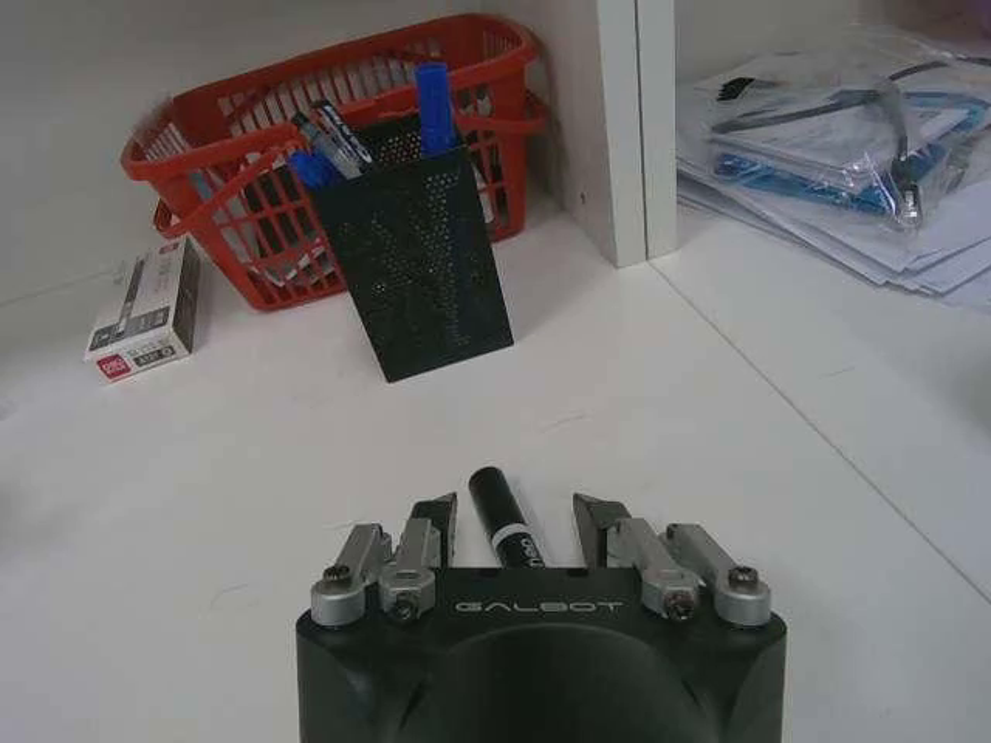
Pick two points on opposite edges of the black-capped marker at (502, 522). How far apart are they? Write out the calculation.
Physical size ≈ 1.5 cm
Opposite edges: (484, 531), (521, 513)
Size in the image = √((521 − 484)² + (531 − 513)²) = 41 px
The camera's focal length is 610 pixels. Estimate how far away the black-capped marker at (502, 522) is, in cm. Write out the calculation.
Distance = focal length × physical size ÷ size in the image = 610 × 1.5 ÷ 41 = 22.3 cm
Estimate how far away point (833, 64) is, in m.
0.47
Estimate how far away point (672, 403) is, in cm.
27.0
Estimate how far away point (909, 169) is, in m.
0.32
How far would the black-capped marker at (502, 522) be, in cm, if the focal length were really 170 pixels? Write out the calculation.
Distance = focal length × physical size ÷ size in the image = 170 × 1.5 ÷ 41 = 6.2 cm
